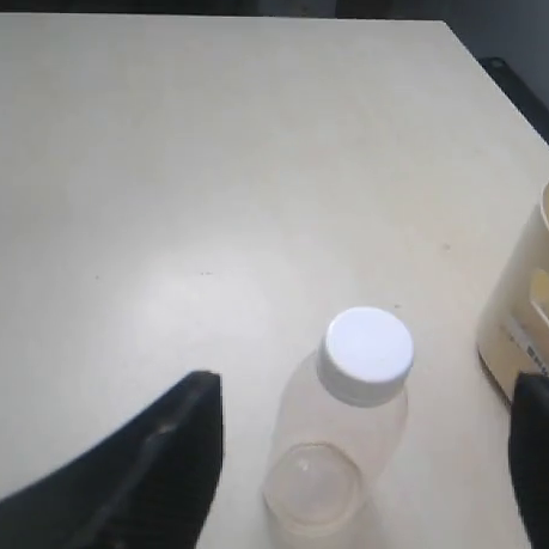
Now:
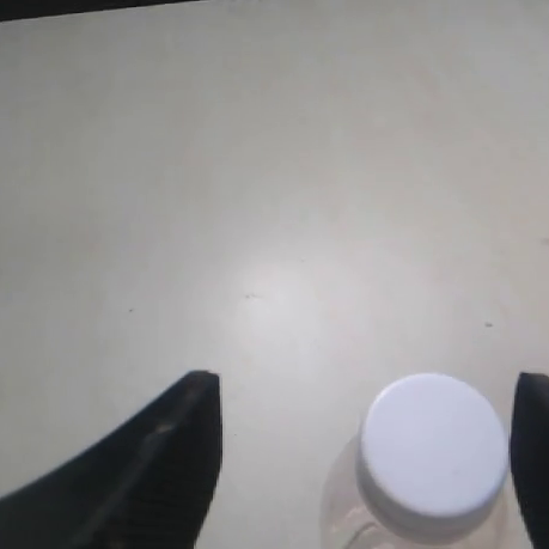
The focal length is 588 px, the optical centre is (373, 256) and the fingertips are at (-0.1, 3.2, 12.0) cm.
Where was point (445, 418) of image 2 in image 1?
[376, 331]
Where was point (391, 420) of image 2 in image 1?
[344, 332]
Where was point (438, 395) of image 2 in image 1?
[372, 319]
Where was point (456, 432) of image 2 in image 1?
[382, 339]
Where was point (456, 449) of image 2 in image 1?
[382, 348]
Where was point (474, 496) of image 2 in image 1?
[391, 373]
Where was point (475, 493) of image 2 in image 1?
[392, 371]
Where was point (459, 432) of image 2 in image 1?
[384, 339]
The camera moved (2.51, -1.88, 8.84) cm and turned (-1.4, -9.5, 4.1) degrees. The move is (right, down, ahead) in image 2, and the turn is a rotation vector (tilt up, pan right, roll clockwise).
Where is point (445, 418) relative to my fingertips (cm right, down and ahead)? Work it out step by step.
Match in image 1: (376, 331)
Lens distortion: small
Corrected for the turn = (376, 331) rotated by (1.4, 9.5, -4.1) degrees = (479, 314)
Shift in y = 314 − 418 = -104 px
Pixels from centre = 314 − 256 = 58 px
Depth = (focal length × move down − pixels from centre × move ahead) / shift = (588 × (-1.88) − 58 × 8.84) / (-104) = (-1105.44 − 512.72) / (-104) = -1618.16 / (-104) = 15.6 cm
Right of the camera = (x − centre x) × depth / focal length = (445 − 373) × 15.6 / 588 = 1.9 cm
Down from the camera = (y − centre y) × depth / focal length = (418 − 256) × 15.6 / 588 = 4.3 cm
Offset = (right, down, depth) − fingertips = (1.9, 4.3, 15.6) − (-0.1, 3.2, 12.0) = (2.0, 1.1, 3.6) cm
Between the fingers? no
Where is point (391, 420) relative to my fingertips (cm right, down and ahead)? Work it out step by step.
Match in image 1: (344, 332)
Lens distortion: small
Corrected for the turn = (344, 332) rotated by (1.4, 9.5, -4.1) degrees = (447, 316)
Shift in y = 316 − 420 = -104 px
Pixels from centre = 316 − 256 = 60 px
Depth = (focal length × move down − pixels from centre × move ahead) / shift = (588 × (-1.88) − 60 × 8.84) / (-104) = (-1105.44 − 530.4) / (-104) = -1635.84 / (-104) = 15.7 cm
Right of the camera = (x − centre x) × depth / focal length = (391 − 373) × 15.7 / 588 = 0.5 cm
Down from the camera = (y − centre y) × depth / focal length = (420 − 256) × 15.7 / 588 = 4.4 cm
Offset = (right, down, depth) − fingertips = (0.5, 4.4, 15.7) − (-0.1, 3.2, 12.0) = (0.6, 1.2, 3.7) cm
Between the fingers? no
